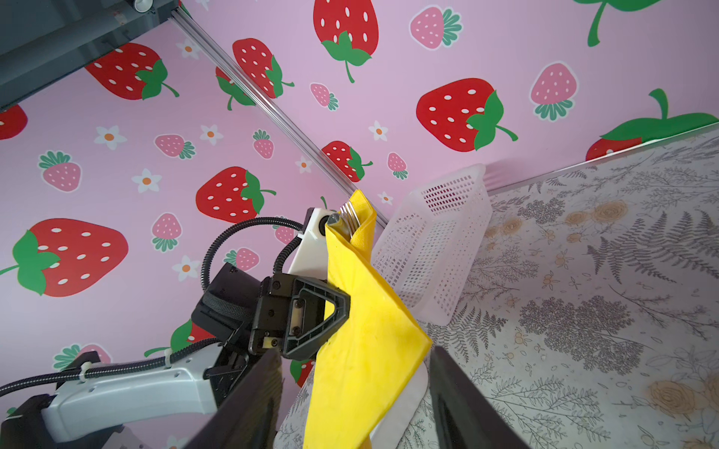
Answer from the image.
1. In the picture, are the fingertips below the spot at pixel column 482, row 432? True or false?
False.
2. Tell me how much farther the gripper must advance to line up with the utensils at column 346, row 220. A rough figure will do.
Around 5 inches to go.
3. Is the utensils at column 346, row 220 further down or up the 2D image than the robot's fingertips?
The utensils at column 346, row 220 is further up in the 2D image.
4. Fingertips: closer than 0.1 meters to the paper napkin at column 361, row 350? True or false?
true
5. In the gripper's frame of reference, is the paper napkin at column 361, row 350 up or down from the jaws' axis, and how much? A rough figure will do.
The gripper should go 2 inches down.
